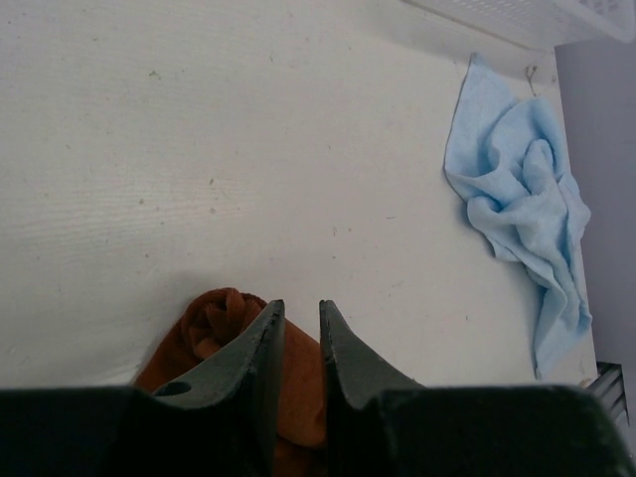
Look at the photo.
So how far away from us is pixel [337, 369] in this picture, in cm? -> approx. 8.3 centimetres
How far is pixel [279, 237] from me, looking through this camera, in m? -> approx. 0.271 metres
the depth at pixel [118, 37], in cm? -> approx. 21.9 centimetres
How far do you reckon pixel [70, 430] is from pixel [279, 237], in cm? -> approx. 24.1 centimetres
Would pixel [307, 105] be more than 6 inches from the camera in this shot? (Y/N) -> Y
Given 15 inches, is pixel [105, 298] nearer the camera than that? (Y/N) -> Y
